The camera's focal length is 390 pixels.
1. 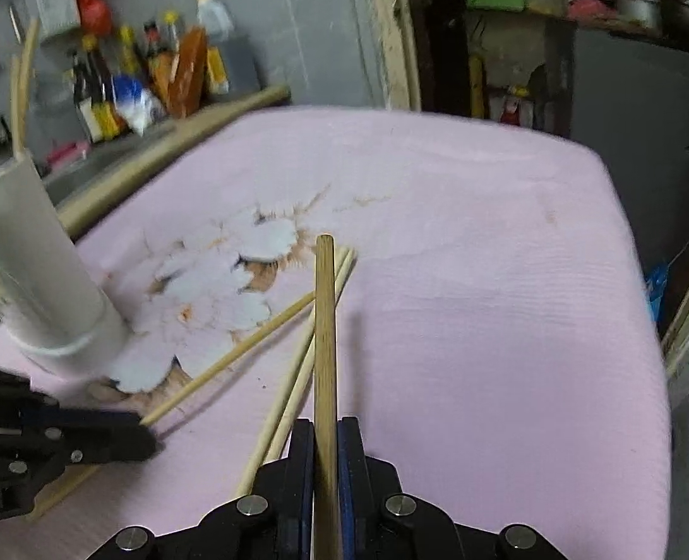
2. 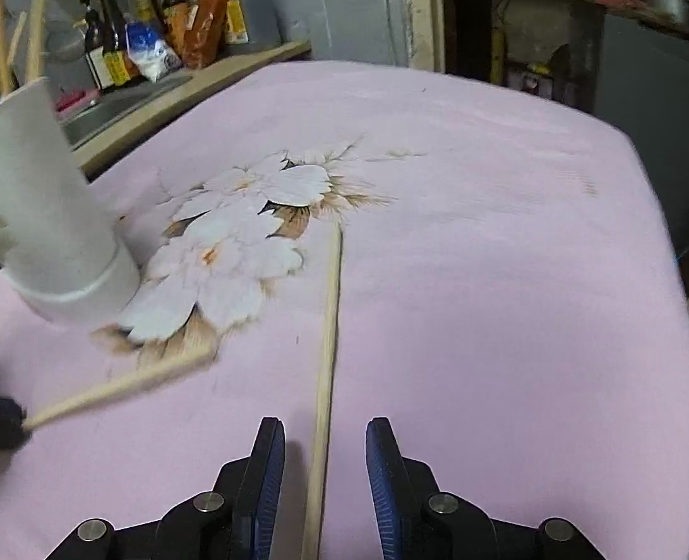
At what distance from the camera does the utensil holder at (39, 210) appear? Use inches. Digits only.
5.4
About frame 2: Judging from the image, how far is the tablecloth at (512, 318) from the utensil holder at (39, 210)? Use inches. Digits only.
8.5
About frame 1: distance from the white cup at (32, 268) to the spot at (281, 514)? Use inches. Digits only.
7.0
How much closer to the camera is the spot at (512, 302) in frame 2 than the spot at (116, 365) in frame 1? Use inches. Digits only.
1.2
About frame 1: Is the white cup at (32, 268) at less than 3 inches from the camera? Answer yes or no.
no
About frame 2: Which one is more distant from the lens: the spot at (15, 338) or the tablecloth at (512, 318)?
spot at (15, 338)
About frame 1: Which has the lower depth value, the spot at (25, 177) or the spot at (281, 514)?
spot at (281, 514)
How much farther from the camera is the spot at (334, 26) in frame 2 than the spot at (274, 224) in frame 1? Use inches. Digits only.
14.3
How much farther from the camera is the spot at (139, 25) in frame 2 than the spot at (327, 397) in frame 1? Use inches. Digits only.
19.3
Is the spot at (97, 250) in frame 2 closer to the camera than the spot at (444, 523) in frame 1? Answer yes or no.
no
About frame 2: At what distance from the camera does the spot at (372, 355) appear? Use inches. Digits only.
5.9
